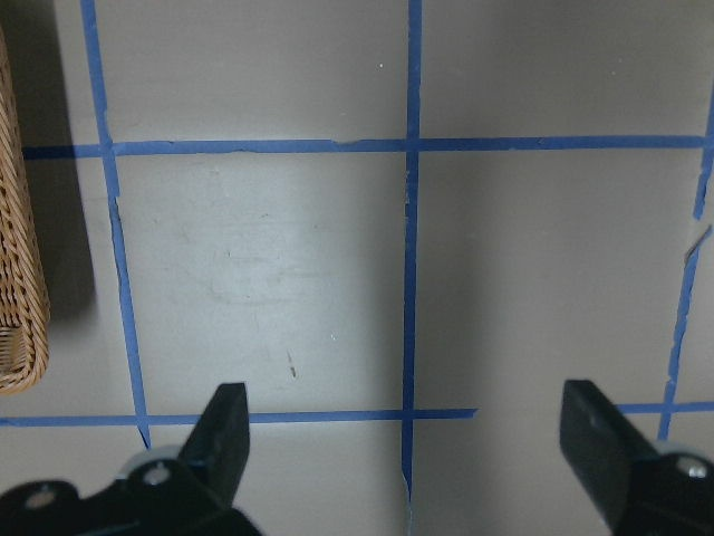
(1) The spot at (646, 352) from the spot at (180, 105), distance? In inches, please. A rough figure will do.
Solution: roughly 17in
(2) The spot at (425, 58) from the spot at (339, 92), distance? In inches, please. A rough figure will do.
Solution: roughly 3in
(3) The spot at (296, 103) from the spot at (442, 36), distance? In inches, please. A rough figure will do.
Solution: roughly 5in
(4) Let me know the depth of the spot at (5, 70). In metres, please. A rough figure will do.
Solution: Roughly 0.35m.
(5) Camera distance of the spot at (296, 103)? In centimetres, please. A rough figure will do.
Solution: Its depth is about 40cm.
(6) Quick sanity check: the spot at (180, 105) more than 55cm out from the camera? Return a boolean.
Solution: False
